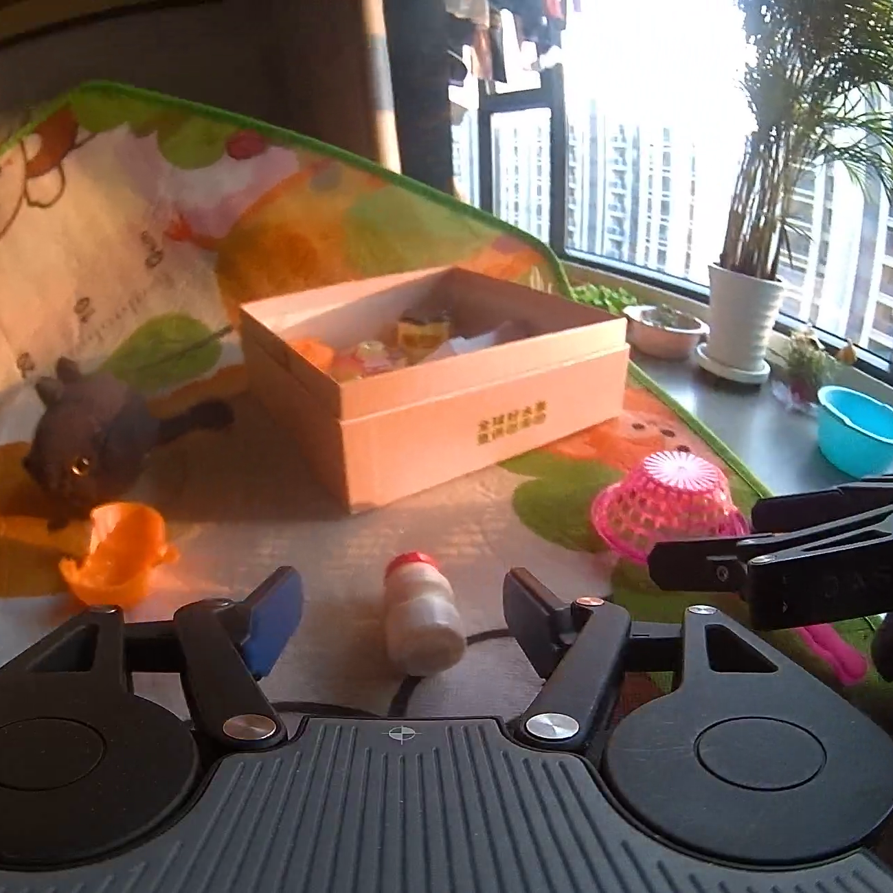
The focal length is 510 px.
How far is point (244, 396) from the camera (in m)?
0.374
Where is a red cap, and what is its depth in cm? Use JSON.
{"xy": [400, 562], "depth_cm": 18.3}
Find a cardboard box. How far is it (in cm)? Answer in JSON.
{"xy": [385, 438], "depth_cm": 23.3}
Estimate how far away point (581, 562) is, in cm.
20.9
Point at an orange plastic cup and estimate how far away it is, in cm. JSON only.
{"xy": [129, 544], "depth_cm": 20.8}
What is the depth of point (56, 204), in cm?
43.7
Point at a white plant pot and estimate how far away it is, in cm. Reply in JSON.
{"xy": [743, 308], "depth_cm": 140.3}
